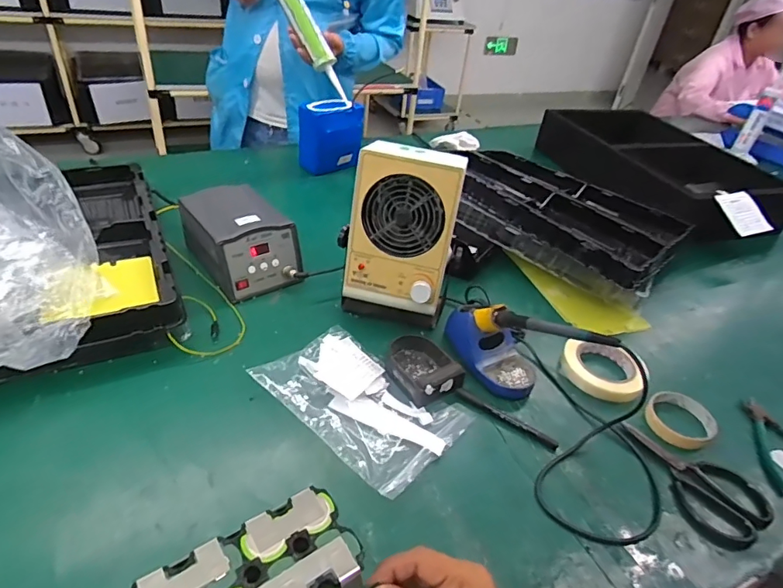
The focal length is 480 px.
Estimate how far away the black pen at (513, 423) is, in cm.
61.9
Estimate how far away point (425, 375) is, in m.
0.641
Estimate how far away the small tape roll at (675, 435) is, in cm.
64.4
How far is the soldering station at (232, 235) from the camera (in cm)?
79.7
